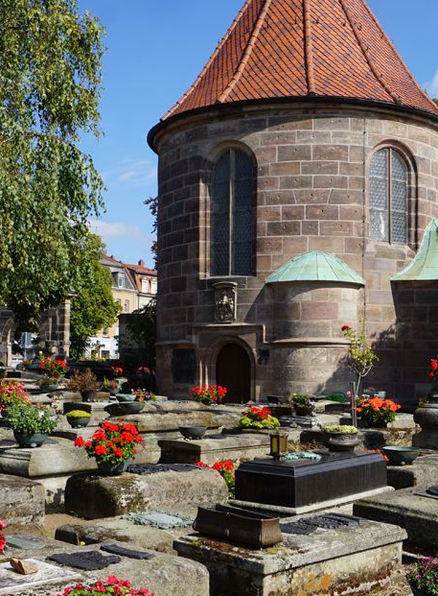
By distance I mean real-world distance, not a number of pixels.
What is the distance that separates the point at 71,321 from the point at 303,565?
49543 millimetres

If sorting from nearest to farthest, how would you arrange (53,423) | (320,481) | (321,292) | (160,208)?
(320,481), (53,423), (321,292), (160,208)

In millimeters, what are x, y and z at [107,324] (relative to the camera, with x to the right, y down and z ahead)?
(-7885, 1867, 60168)

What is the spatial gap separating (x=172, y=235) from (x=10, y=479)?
14190mm

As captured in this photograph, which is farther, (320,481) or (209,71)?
(209,71)

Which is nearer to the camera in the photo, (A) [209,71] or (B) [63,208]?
(B) [63,208]

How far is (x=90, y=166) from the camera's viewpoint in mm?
14251

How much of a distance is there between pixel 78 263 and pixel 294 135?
8.48 m

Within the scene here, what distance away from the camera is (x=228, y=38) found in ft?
80.5

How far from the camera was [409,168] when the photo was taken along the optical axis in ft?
73.2

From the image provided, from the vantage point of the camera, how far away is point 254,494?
8.63 meters

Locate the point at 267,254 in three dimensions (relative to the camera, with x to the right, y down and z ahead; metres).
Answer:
(1.25, -1.11, 21.44)

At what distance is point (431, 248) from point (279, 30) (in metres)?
7.44

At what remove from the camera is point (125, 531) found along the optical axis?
7801 millimetres

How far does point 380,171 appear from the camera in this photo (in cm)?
2195

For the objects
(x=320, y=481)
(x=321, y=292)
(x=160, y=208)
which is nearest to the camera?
(x=320, y=481)

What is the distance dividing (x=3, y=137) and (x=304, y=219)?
31.8 feet

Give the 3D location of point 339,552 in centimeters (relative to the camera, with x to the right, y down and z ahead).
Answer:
(102, 214, 727)

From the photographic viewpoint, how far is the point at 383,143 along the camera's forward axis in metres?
21.8

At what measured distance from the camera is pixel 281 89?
2138 centimetres

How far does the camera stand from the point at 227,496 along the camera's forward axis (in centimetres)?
1070

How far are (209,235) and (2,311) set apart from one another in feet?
85.8

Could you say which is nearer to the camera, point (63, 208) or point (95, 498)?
point (95, 498)
